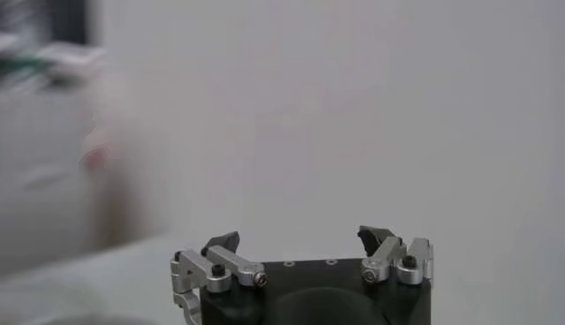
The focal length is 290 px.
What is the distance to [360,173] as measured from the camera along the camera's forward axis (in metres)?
0.347

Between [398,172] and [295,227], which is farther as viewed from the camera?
[295,227]

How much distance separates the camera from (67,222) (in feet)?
2.803

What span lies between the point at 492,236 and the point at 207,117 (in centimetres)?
41.1

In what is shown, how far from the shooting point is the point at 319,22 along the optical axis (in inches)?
13.65

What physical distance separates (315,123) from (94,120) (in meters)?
0.643

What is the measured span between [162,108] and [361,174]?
39.6cm

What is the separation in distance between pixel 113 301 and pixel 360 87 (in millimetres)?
593

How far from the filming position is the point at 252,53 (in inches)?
16.14

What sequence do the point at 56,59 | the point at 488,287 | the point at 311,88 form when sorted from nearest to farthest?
the point at 488,287
the point at 311,88
the point at 56,59

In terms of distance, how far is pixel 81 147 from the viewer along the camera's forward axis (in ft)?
2.689

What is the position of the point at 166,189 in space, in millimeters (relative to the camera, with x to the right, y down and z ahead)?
(-236, 46, 576)

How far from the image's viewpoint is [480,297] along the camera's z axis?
296 mm

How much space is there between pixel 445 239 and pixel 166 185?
48.5 centimetres

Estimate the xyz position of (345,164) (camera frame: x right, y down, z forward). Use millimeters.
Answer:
(72, -2, 355)

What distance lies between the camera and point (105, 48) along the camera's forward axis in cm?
65.0

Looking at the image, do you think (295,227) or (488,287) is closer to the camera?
(488,287)

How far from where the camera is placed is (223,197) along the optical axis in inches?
19.10

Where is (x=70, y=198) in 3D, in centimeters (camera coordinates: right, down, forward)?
(-62.7, 9.4, 84.4)

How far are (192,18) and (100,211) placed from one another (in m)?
0.599

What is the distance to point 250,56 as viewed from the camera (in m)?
0.413

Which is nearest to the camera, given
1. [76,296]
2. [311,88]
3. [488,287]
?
[488,287]

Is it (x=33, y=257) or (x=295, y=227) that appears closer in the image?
(x=295, y=227)
